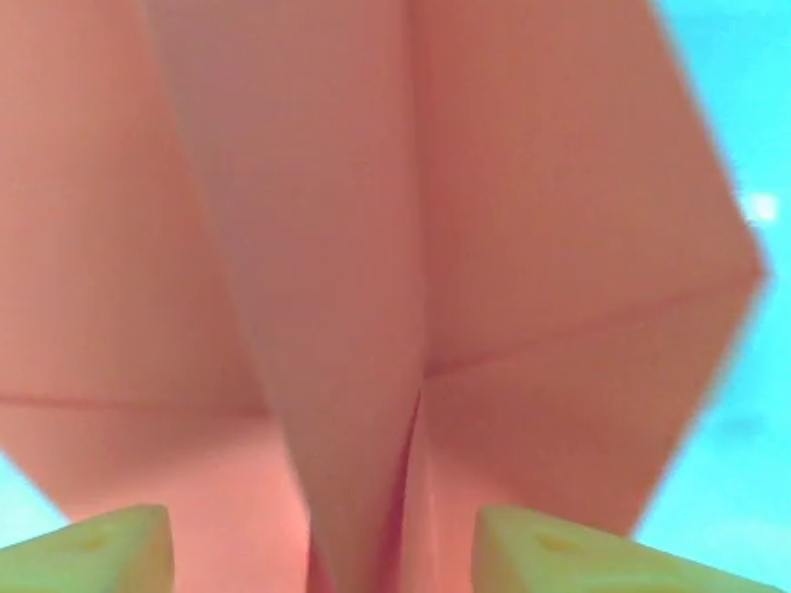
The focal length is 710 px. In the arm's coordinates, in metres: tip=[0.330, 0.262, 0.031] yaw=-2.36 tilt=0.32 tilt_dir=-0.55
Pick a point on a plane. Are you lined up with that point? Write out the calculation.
Plane: pixel (338, 193)
Spot straight below the gripper: (331, 489)
Error right in the picture ≈ 0.001 m
Error up in the picture ≈ 0.045 m
Picture right, in the arm's axes = (cos(yaw), sin(yaw)) = (cos(-2.36), sin(-2.36)) = (-0.710, -0.704)
Picture up, in the arm's axes = (-sin(yaw), cos(yaw)) = (0.704, -0.710)
Move = error right × picture right + error up × picture up = 0.001 × (-0.710, -0.704) + 0.045 × (0.704, -0.710) = (0.031, -0.033) m
Goal = tip + move = (0.330, 0.262) + (0.031, -0.033) = (0.361, 0.229) m
Distance to move = √(0.031² + (-0.033)²) = 0.045 m
Lined up (within 0.02 m)? 0.045 ≥ 0.02, so no
